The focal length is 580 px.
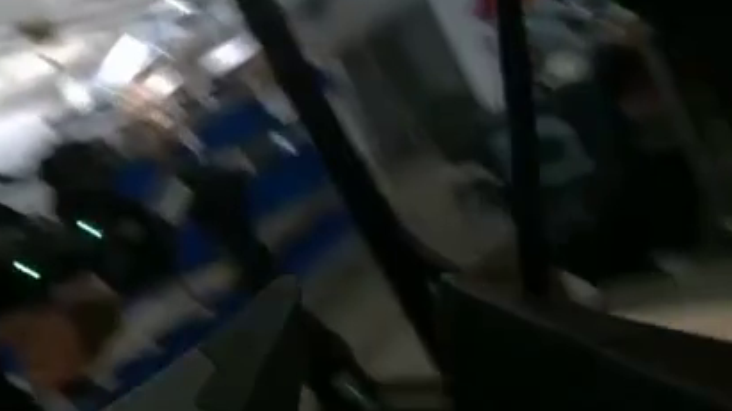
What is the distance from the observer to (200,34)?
147.12 inches

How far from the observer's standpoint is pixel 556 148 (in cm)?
246.1

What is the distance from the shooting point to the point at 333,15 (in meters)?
3.820

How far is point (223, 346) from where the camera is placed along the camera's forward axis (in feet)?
0.239

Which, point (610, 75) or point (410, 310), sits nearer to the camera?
point (410, 310)

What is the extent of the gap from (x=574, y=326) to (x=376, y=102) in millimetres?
3833

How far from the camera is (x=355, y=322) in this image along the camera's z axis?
3.514m

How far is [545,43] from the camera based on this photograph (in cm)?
249.1

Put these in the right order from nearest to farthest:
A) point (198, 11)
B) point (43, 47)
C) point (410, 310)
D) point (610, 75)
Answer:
point (410, 310), point (610, 75), point (43, 47), point (198, 11)

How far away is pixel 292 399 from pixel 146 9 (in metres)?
4.023

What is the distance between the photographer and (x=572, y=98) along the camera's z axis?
94.01 inches

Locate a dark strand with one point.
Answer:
(296,86)

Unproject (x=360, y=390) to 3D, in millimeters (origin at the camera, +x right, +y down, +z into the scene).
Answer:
(-10, 274, 859)

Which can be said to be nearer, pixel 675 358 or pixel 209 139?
pixel 675 358

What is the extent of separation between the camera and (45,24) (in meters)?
3.259

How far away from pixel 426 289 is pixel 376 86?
3298mm

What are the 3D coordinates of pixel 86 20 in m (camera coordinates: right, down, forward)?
(-1.747, -1.158, 3.427)

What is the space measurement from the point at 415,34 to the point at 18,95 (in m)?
2.573
